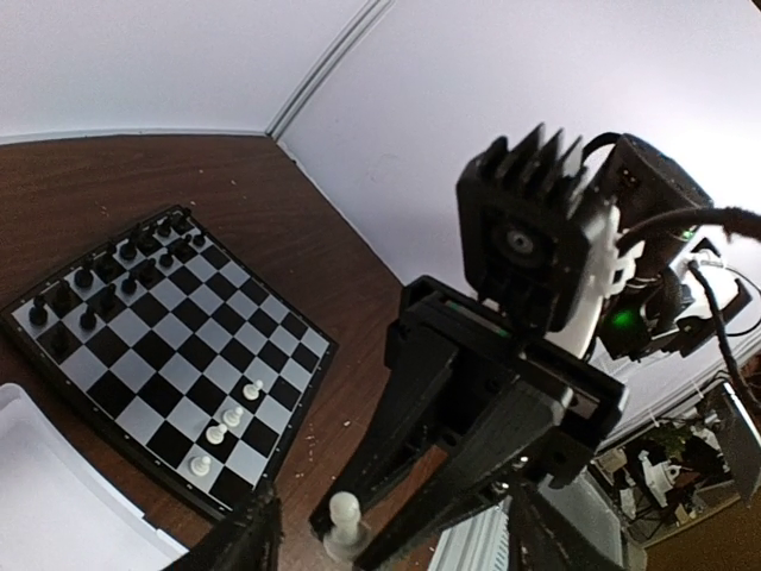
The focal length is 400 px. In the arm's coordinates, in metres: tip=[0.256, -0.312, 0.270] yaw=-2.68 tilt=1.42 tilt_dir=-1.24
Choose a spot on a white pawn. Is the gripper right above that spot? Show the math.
White pawn: pixel (347, 540)
Going straight down, the gripper lands at: (352, 524)
Gap right in the picture ≈ 0.001 m
Gap up in the picture ≈ -0.005 m
Picture right, in the arm's axes = (cos(yaw), sin(yaw)) = (cos(-2.68), sin(-2.68)) = (-0.895, -0.445)
Picture up, in the arm's axes = (-sin(yaw), cos(yaw)) = (0.445, -0.895)
Move = gap right × picture right + gap up × picture up = 0.001 × (-0.895, -0.445) + (-0.005) × (0.445, -0.895) = (-0.003, 0.004) m
Goal = tip + move = (0.256, -0.312) + (-0.003, 0.004) = (0.253, -0.308) m
Length of the move = √((-0.003)² + 0.004²) = 0.005 m
Lined up (within 0.02 m)? 0.005 < 0.02, so yes
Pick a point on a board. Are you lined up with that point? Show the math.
Board: pixel (164, 359)
Going straight down, the gripper lands at: (352, 524)
Gap right in the picture ≈ -0.077 m
Gap up in the picture ≈ 0.181 m
Picture right, in the arm's axes = (cos(yaw), sin(yaw)) = (cos(-2.68), sin(-2.68)) = (-0.895, -0.445)
Picture up, in the arm's axes = (-sin(yaw), cos(yaw)) = (0.445, -0.895)
Move = gap right × picture right + gap up × picture up = -0.077 × (-0.895, -0.445) + 0.181 × (0.445, -0.895) = (0.149, -0.128) m
Goal = tip + move = (0.256, -0.312) + (0.149, -0.128) = (0.405, -0.440) m
Length of the move = √(0.149² + (-0.128)²) = 0.196 m
Lined up (within 0.02 m)? 0.196 ≥ 0.02, so no
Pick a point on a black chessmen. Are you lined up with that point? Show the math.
Black chessmen: pixel (83, 278)
Going straight down, the gripper lands at: (352, 524)
Gap right in the picture ≈ -0.184 m
Gap up in the picture ≈ 0.200 m
Picture right, in the arm's axes = (cos(yaw), sin(yaw)) = (cos(-2.68), sin(-2.68)) = (-0.895, -0.445)
Picture up, in the arm's axes = (-sin(yaw), cos(yaw)) = (0.445, -0.895)
Move = gap right × picture right + gap up × picture up = -0.184 × (-0.895, -0.445) + 0.200 × (0.445, -0.895) = (0.254, -0.097) m
Goal = tip + move = (0.256, -0.312) + (0.254, -0.097) = (0.510, -0.409) m
Length of the move = √(0.254² + (-0.097)²) = 0.272 m
Lined up (within 0.02 m)? 0.272 ≥ 0.02, so no
